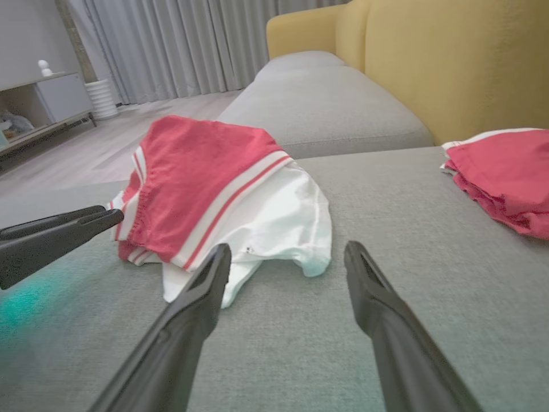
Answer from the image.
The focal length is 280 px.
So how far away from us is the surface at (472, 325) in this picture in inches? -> 6.1 inches.
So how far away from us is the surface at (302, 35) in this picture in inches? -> 101.7 inches.
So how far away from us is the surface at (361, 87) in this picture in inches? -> 35.8 inches.
